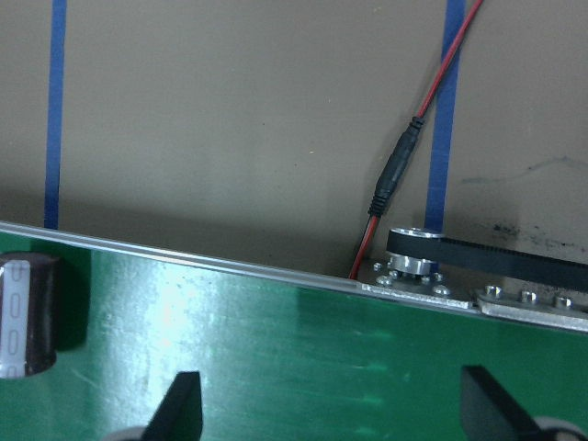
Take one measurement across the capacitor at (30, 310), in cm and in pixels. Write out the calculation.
Physical span ≈ 5.8 cm
Edge pixels: (30, 252), (30, 375)
Span in the image = 375 - 252 = 123 px
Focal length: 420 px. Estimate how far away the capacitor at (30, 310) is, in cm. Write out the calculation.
Depth = focal length · physical span / span in the image = 420 · 5.8 / 123 = 19.8 cm
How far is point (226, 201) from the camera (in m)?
0.261
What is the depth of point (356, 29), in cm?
24.3
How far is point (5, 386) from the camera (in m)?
0.222
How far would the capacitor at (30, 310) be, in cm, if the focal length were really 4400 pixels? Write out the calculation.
Depth = focal length · physical span / span in the image = 4400 · 5.8 / 123 = 207.5 cm
